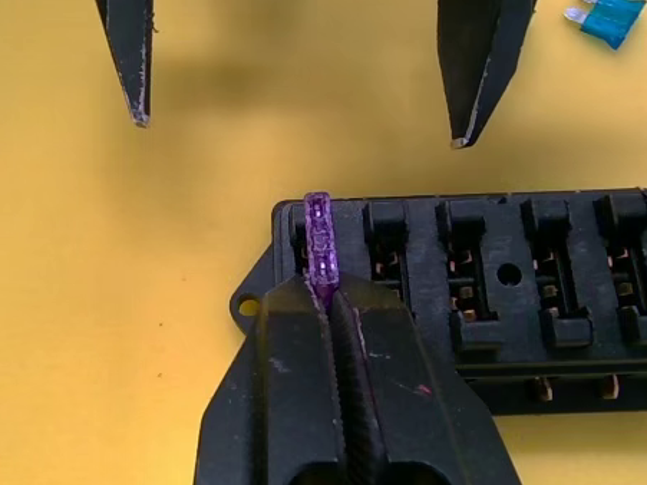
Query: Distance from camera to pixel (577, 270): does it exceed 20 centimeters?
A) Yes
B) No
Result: B
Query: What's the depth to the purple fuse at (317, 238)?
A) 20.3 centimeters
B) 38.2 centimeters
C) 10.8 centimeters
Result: C
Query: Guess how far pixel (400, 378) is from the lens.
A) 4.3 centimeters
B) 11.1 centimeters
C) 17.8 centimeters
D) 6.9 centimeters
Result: D
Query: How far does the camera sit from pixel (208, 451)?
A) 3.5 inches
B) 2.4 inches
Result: B
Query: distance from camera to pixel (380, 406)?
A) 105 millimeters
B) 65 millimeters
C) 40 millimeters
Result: B
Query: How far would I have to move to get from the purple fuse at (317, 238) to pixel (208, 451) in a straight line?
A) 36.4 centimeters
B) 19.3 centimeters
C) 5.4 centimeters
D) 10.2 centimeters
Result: C
